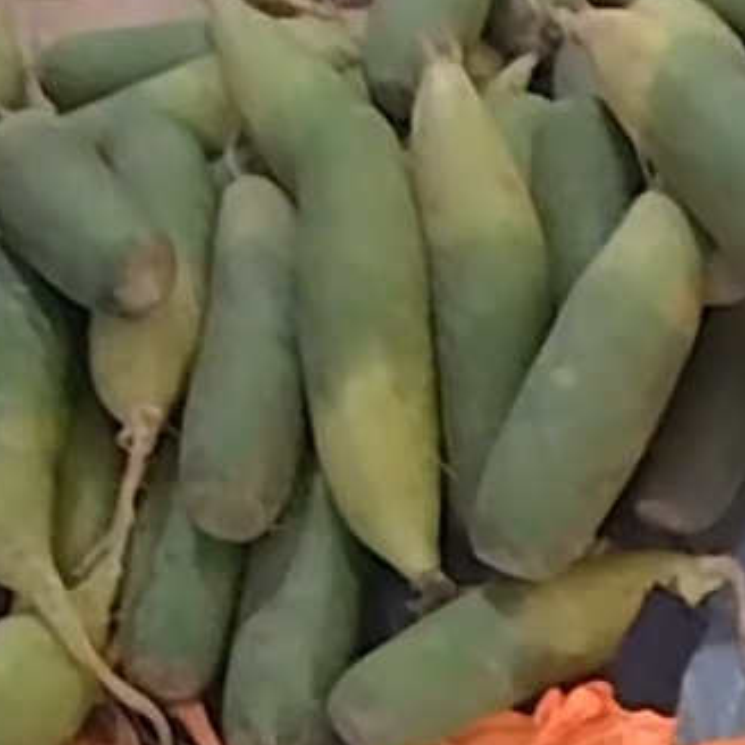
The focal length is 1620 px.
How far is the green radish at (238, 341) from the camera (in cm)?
73.9
